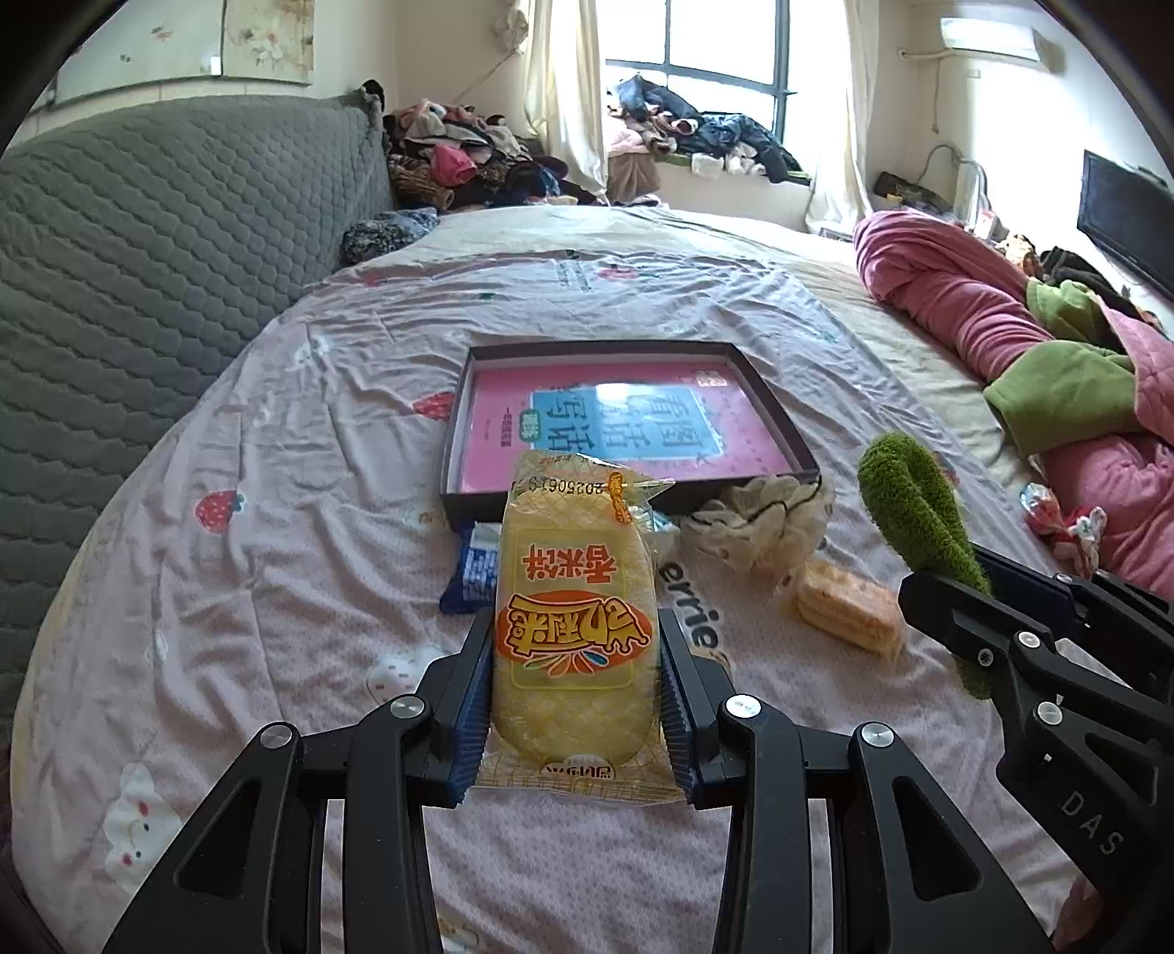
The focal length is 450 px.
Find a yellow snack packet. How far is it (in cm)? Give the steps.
Position in the image: (577, 637)
Edges: (496, 617), (658, 632)
Size in pixels = √((658 - 496)² + (632 - 617)²) = 163 px
Actual size ≈ 3.9 cm
Distance = focal length × actual size / size in pixels = 450 × 3.9 / 163 = 10.8 cm
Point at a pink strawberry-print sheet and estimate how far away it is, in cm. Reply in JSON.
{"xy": [266, 571], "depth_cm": 28.5}
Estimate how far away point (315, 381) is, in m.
0.484
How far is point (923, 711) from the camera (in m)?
0.213
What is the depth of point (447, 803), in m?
0.063
